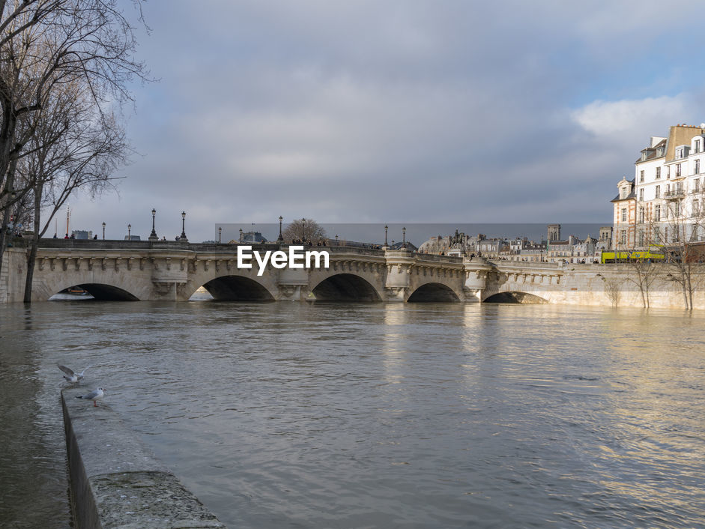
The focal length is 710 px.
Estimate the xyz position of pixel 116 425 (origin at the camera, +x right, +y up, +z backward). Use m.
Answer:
(-1.75, -1.20, -5.33)

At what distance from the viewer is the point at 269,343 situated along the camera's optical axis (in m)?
17.5

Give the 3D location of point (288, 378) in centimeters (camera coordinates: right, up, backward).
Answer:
(-100, -177, -1115)

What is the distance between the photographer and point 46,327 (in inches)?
794

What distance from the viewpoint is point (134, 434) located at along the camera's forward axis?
17.0ft

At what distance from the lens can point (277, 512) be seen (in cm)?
480

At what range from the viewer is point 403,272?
53.4 meters

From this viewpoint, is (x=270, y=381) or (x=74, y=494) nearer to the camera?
(x=74, y=494)

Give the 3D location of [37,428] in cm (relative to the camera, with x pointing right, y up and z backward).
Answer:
(-295, -154, -670)

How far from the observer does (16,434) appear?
6.43 meters

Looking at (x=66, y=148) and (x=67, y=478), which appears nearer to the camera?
(x=67, y=478)

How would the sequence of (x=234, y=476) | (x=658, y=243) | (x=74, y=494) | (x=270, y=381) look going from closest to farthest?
(x=74, y=494), (x=234, y=476), (x=270, y=381), (x=658, y=243)

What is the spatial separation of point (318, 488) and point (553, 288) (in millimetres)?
60784

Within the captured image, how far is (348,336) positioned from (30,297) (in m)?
23.0

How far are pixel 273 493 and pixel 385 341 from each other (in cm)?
1396

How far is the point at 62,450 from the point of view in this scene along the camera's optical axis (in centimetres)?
596

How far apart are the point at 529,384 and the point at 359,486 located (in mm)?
6326

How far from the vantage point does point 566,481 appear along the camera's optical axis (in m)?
5.66

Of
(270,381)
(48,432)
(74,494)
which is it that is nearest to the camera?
(74,494)

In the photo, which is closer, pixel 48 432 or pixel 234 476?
pixel 234 476

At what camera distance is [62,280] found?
40.0 metres

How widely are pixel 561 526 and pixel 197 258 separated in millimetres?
41303

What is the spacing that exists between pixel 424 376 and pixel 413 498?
6.68 metres
